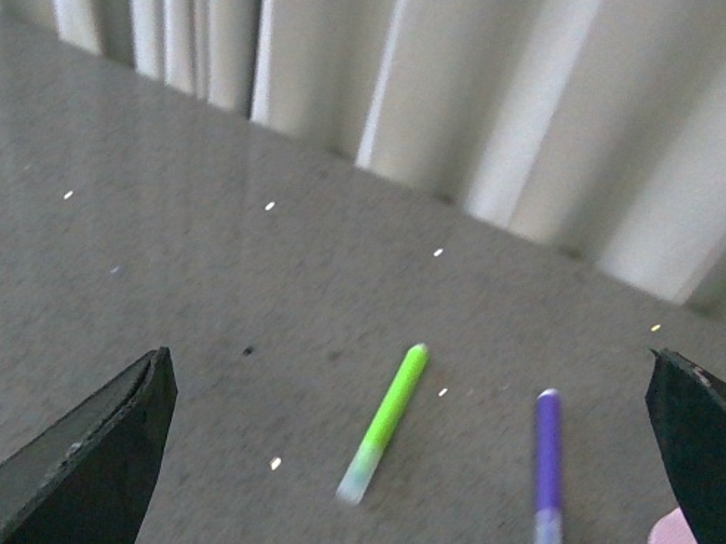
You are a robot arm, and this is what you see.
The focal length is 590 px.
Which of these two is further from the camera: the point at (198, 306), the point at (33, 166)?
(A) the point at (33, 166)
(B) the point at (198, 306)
(A) the point at (33, 166)
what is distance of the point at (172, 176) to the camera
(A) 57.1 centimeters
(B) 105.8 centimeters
(A) 57.1 centimeters
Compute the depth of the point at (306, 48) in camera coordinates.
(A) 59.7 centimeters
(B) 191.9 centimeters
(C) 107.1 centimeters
(A) 59.7 centimeters
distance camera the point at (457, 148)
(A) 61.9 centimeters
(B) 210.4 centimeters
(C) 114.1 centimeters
(A) 61.9 centimeters
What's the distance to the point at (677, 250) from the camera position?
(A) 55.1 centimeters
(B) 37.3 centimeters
(A) 55.1 centimeters
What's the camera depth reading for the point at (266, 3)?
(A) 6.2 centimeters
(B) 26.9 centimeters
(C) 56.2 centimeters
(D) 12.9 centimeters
(C) 56.2 centimeters
